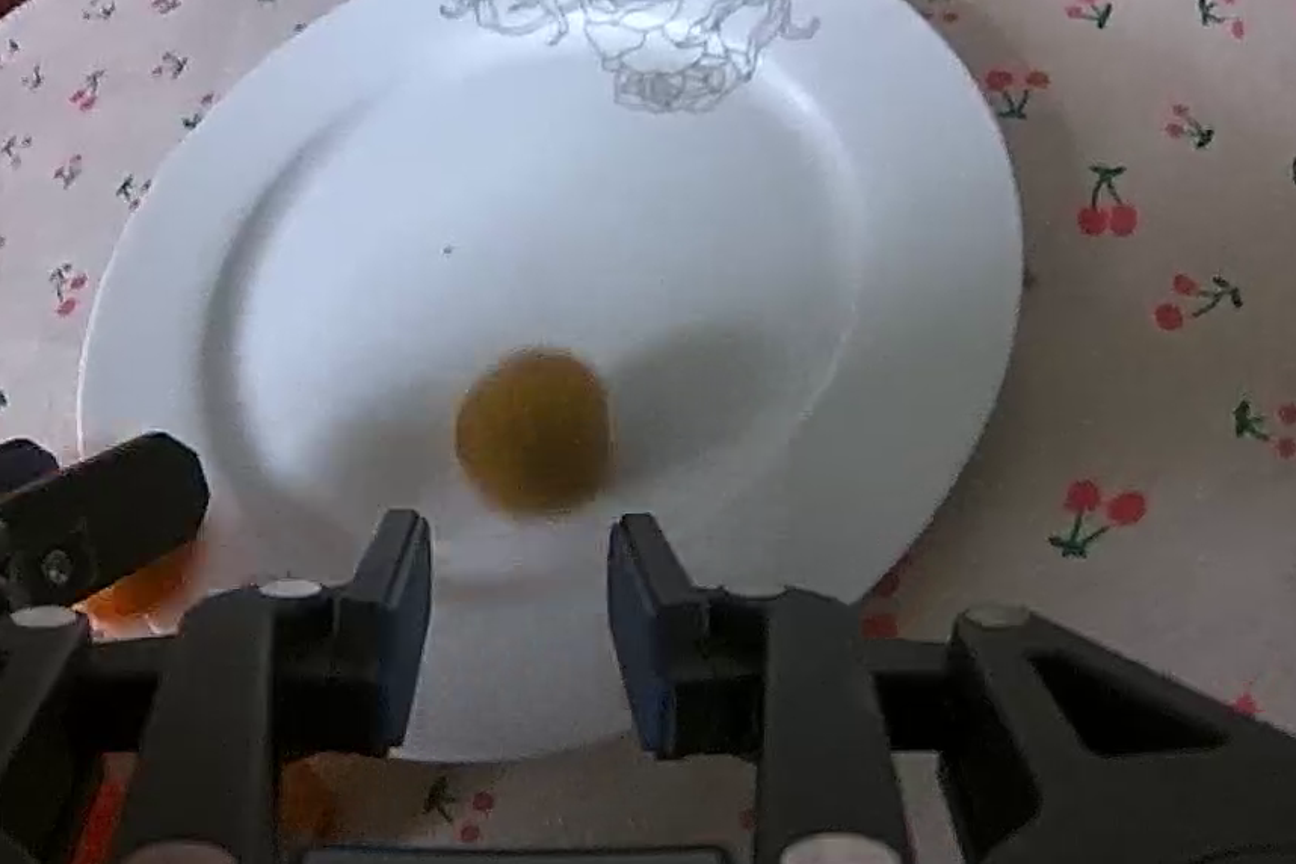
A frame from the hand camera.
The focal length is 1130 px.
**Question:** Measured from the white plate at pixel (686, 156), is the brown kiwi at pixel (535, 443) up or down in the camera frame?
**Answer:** down

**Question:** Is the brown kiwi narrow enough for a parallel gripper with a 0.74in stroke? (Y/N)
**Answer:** N

